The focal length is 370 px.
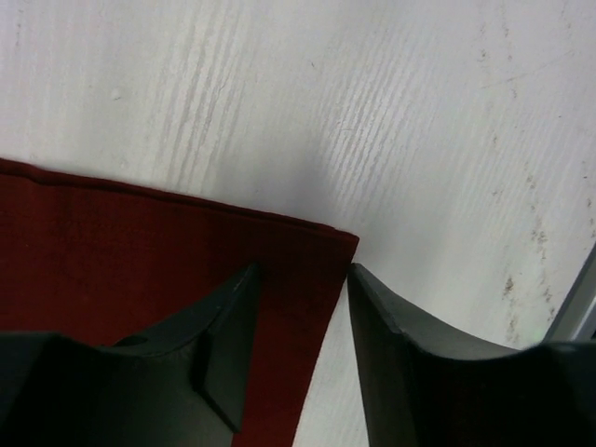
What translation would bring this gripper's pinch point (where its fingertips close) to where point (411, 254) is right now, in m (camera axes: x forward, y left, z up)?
(0.006, -0.046, 0.007)

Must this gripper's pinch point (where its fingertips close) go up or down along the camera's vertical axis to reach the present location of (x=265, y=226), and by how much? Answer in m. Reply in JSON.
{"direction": "up", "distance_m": 0.019}

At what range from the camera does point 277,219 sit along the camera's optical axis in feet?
0.476

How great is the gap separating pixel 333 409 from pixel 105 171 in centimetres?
14.4

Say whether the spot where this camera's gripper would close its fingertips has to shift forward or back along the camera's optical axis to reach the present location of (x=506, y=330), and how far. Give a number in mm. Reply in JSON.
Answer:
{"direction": "forward", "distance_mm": 21}

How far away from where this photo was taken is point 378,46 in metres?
0.132

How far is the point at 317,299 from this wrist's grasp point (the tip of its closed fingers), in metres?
0.015

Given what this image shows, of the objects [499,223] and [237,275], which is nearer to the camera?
[237,275]

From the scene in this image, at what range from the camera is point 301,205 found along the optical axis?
145mm

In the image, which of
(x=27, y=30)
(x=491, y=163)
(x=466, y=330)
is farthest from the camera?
(x=466, y=330)

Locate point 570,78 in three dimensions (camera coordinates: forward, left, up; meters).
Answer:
(0.142, -0.104, 0.059)

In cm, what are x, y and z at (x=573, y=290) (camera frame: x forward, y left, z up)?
(16.8, -12.5, -2.8)

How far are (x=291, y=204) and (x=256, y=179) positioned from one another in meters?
0.017

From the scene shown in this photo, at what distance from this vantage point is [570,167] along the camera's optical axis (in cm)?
15.1

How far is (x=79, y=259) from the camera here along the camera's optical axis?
14.2cm

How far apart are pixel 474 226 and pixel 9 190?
181 mm

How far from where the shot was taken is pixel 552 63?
13.9 centimetres

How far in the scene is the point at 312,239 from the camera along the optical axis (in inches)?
5.84

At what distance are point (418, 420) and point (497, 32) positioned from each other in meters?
0.138

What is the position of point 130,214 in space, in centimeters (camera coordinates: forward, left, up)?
(13.9, 6.7, 0.6)

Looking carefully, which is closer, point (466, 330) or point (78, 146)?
point (78, 146)

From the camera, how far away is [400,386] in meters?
0.068

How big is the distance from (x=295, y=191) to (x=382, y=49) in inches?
2.39

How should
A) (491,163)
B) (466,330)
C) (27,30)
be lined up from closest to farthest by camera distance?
(27,30) < (491,163) < (466,330)

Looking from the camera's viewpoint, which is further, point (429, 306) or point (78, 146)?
point (429, 306)

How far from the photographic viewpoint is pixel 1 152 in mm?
130

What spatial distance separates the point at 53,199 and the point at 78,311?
0.152 feet
